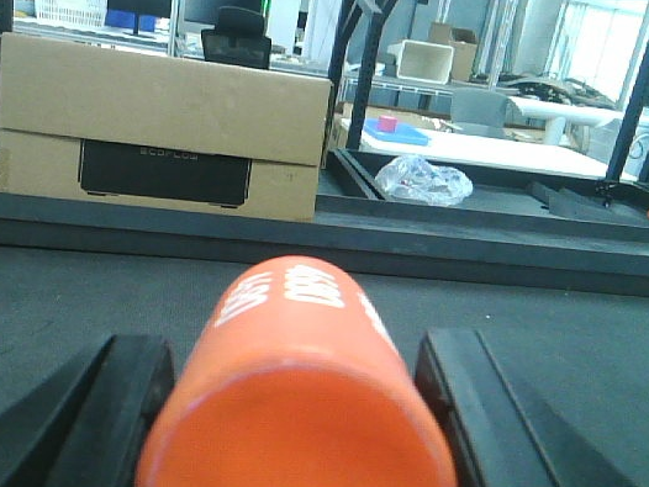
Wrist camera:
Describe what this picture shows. A gripper holds a rounded orange object with white markings above a dark surface, with a large box, a clear crumpled bag and a cluttered workspace behind it.
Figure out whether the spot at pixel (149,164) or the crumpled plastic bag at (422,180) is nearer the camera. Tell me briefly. Closer: the spot at pixel (149,164)
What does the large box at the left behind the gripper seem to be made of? It seems to be made of cardboard.
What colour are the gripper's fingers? Dark grey or black
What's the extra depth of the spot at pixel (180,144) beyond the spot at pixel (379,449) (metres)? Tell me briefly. About 0.770 m further away.
